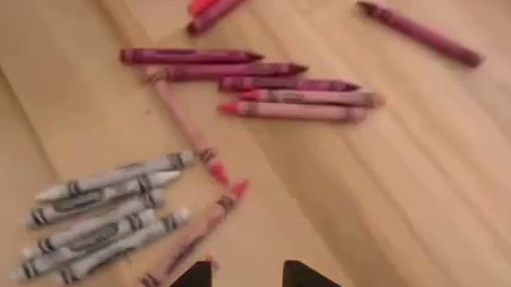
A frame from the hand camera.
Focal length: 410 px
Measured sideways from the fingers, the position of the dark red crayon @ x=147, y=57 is 54mm left.
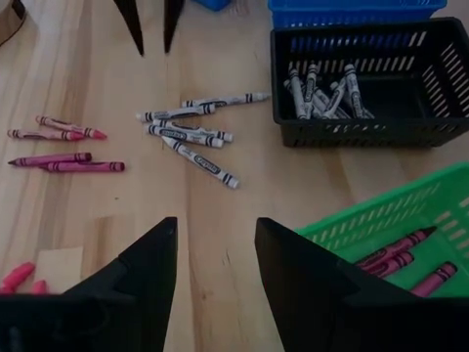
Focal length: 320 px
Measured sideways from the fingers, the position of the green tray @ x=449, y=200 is 169mm right.
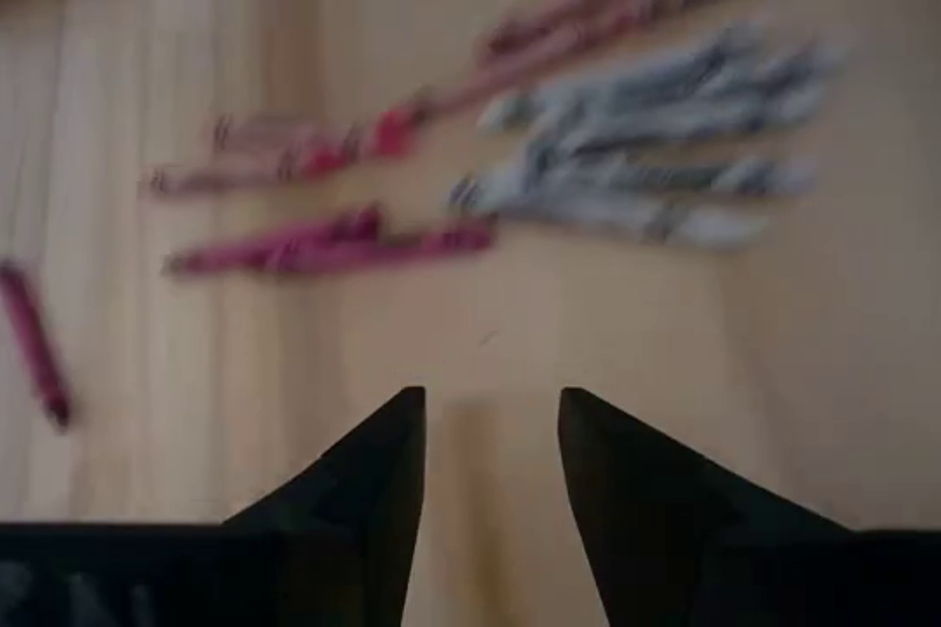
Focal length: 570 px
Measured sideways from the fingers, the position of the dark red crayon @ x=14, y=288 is 194mm left.
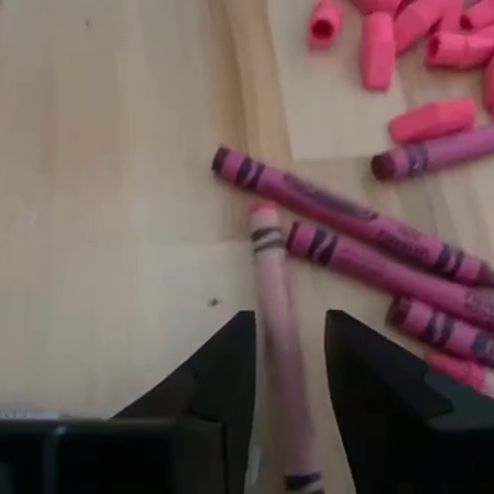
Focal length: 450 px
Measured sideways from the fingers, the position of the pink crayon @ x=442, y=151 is 47mm right.
